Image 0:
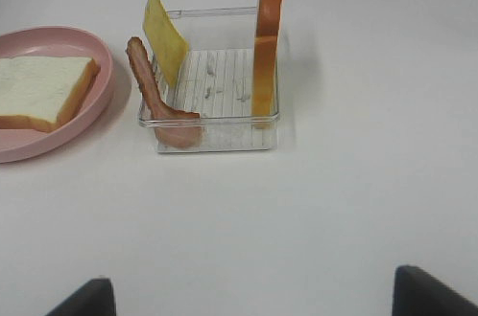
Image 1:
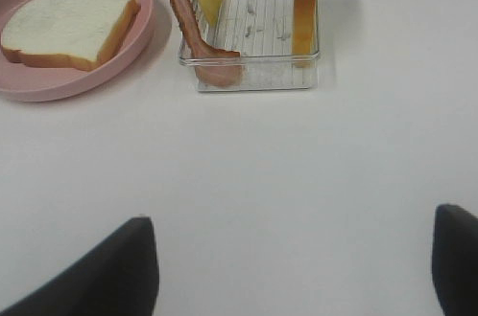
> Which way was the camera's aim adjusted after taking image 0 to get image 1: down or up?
Down
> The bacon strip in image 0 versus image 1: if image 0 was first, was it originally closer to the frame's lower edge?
Yes
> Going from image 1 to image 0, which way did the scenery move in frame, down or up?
Down
